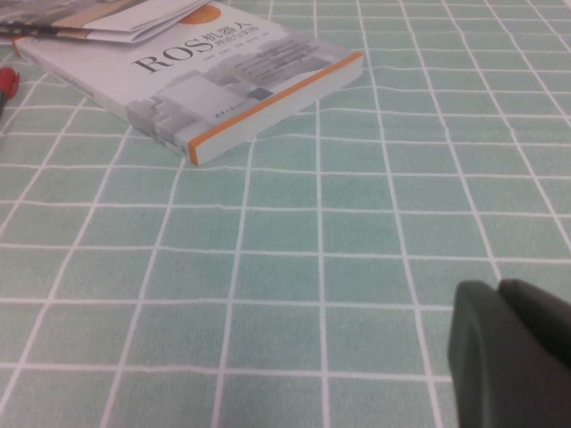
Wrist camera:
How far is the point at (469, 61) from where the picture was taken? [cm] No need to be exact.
The camera is 49 centimeters from the point at (469, 61).
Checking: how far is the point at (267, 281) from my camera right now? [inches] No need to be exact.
That's 11 inches.
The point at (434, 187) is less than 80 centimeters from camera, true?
yes
